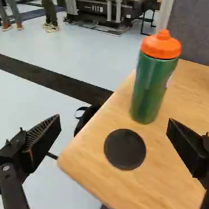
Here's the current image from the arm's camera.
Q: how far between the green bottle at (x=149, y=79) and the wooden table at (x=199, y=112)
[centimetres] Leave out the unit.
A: 22.9
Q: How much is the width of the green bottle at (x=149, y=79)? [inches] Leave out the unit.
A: 2.5
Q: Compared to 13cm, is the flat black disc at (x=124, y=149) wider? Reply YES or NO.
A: NO
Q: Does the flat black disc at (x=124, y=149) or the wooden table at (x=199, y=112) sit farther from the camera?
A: wooden table
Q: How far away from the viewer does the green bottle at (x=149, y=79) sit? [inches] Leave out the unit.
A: 10.0
